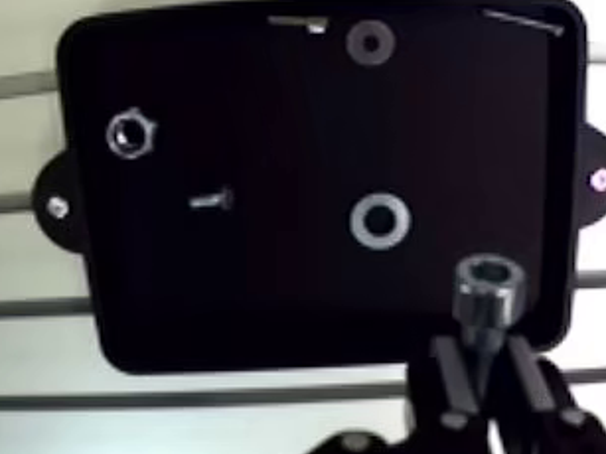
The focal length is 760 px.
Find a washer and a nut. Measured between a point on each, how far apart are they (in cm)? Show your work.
Washer: pixel (381, 222), depth ~ 30.4 cm
Nut: pixel (129, 131), depth ~ 28.0 cm
Offset in the image plane ~ 10.4 cm
Depth offset = 30.4 - 28.0 = 2.4 cm
Total distance = sqrt(offset in the image plane**2 + depth offset**2) = sqrt(10.4**2 + 2.4**2) = 10.7 cm
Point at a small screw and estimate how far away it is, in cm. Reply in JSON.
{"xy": [212, 202], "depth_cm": 29.3}
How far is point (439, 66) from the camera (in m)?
0.28
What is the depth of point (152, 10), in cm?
25.7
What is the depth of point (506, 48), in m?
0.28
